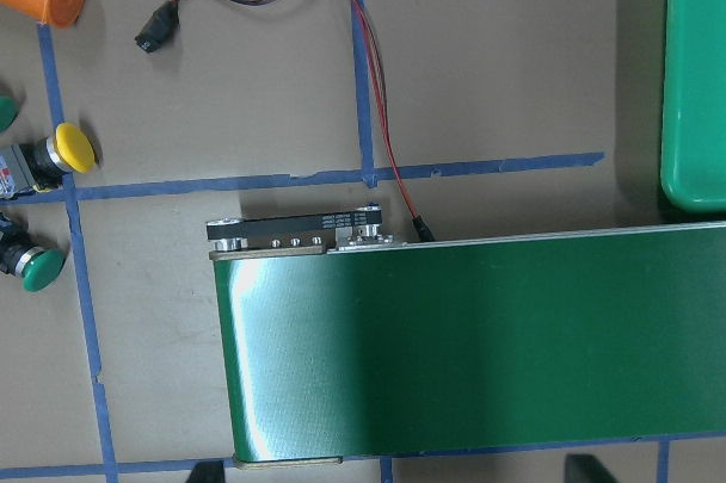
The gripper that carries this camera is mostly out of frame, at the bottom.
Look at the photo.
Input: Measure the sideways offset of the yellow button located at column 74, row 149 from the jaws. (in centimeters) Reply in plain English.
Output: Measured sideways from the fingers, the position of the yellow button located at column 74, row 149 is 21.9 centimeters left.
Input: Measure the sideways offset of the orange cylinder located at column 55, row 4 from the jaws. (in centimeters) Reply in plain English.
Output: Measured sideways from the fingers, the position of the orange cylinder located at column 55, row 4 is 21.9 centimeters left.
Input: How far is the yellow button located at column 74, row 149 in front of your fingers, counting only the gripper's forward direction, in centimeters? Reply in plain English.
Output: Depth-wise, along the approach, the yellow button located at column 74, row 149 lies in front of the fingers by 26.8 centimeters.
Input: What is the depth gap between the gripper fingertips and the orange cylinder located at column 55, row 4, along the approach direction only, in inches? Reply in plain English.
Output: The approach depth from the fingertips to the orange cylinder located at column 55, row 4 is about 9.9 inches.
